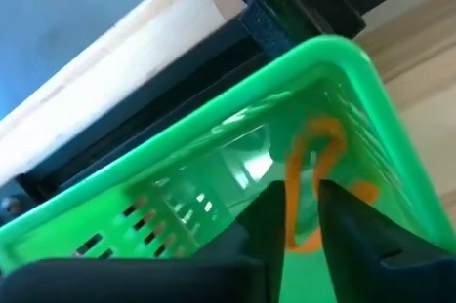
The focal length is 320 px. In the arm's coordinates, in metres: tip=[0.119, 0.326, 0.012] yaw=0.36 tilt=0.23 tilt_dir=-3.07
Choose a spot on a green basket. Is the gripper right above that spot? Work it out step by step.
Green basket: at (155, 205)
Going straight down, the gripper lands at: (309, 183)
Error right in the picture ≈ -0.065 m
Error up in the picture ≈ -0.015 m
Picture right, in the arm's axes = (cos(yaw), sin(yaw)) = (cos(0.36), sin(0.36)) = (0.936, 0.352)
Picture up, in the arm's axes = (-sin(yaw), cos(yaw)) = (-0.352, 0.936)
Move = error right × picture right + error up × picture up = -0.065 × (0.936, 0.352) + (-0.015) × (-0.352, 0.936) = (-0.056, -0.037) m
Target = tip + move = (0.119, 0.326) + (-0.056, -0.037) = (0.063, 0.289) m
Distance to move = √((-0.056)² + (-0.037)²) = 0.067 m
Lined up (within 0.02 m)? 0.067 ≥ 0.02, so no
